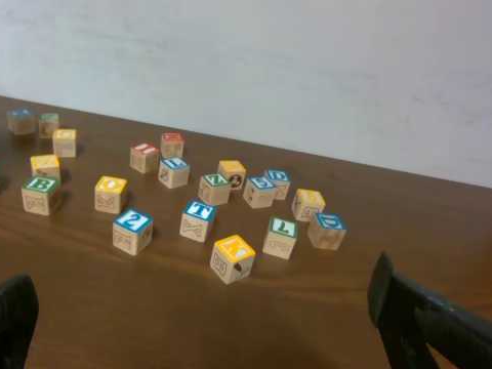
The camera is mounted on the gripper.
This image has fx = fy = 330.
The yellow block located at 234,246 is located 224 mm from the end effector's fingertips.
From the lens, the cube located at 197,220 is about 350 mm away.
Taken left-right from the claw, the cube located at 197,220 is located 4 mm left.
